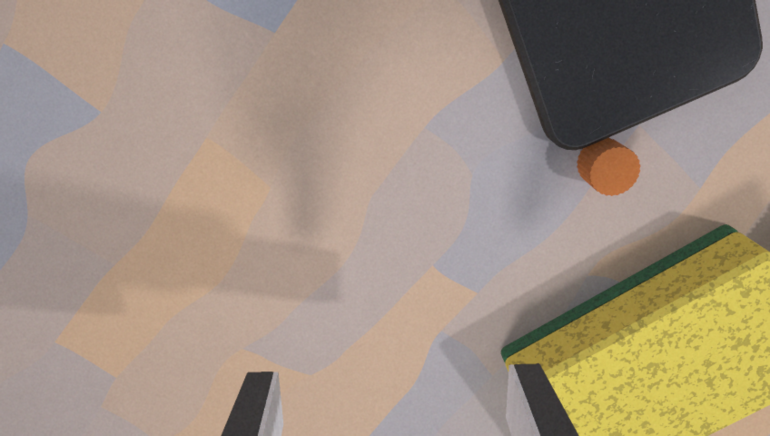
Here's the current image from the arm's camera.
Measure how far pixel (x=495, y=44) sits above or below the gripper's centerline in the wrist view. (in cm) No need to be exact. Digits only. Positive means up. 9
Need the left-right offset of the sponge at (x=665, y=344) wrt the fingertips. (in cm) No need to be exact. Digits only. Positive means right. 10
How should the TCP move, along its own three axes, to reach the cap at (x=608, y=167), in cm? No need to be exact. Digits only. Count right and up and forward as positive. (7, 6, 4)
To center pixel (x=724, y=53) on the gripper's axis, what sideways and vertical motion is required, in cm? No need to be exact. Digits only. Positive means right and up. (11, 9)
If the end effector travels 1.4 cm straight along where it's pointed, does it stop short of the sponge at (x=665, y=344)? (yes/no) Yes.
sideways and vertical correction to aim the gripper at pixel (x=683, y=55), in cm? No need to be exact. Digits only. Positive means right and up. (9, 9)
